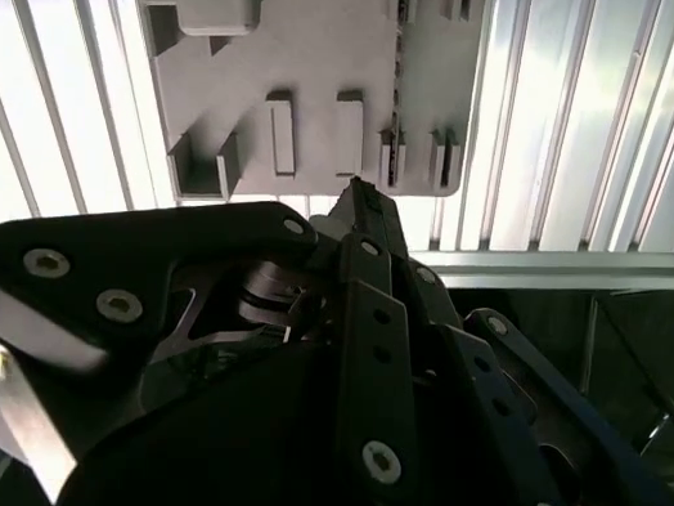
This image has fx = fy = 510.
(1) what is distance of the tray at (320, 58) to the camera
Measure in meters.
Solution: 0.326 meters
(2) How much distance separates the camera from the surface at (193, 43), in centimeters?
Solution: 32.2 centimeters
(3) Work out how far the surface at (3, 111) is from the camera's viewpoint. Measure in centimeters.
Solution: 35.7 centimeters
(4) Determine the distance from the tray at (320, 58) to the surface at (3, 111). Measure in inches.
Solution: 9.1 inches
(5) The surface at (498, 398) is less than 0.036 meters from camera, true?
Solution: no
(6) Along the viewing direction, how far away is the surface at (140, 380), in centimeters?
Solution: 7.8 centimeters
